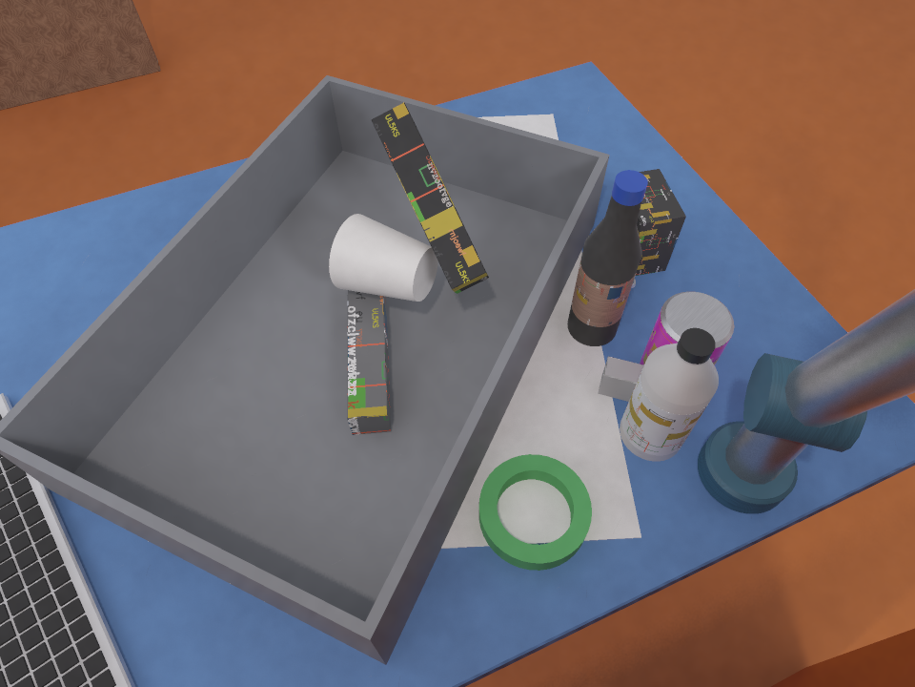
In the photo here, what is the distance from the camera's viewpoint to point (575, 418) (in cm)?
73.1

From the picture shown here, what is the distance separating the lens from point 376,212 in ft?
2.99

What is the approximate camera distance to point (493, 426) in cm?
69.3

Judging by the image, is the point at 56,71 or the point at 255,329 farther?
the point at 56,71

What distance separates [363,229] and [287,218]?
23.1cm

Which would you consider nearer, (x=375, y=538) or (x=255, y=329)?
(x=375, y=538)

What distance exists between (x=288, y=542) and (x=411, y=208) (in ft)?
1.56

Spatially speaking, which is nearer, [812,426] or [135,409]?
[812,426]

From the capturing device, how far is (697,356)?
0.57 meters

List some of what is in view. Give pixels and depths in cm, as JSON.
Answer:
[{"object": "box", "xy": [430, 198], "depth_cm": 69.1}]

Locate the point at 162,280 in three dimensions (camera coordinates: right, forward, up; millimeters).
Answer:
(-325, 723, 70)

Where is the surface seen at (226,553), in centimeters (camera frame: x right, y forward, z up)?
(-18.8, 53.3, -17.1)

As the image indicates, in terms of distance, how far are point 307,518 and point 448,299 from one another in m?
0.32

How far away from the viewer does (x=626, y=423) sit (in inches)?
27.30

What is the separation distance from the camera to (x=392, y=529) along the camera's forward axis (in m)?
0.66

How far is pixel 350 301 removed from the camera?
30.55 inches

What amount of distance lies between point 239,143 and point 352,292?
1405mm

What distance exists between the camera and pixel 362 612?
61.8cm
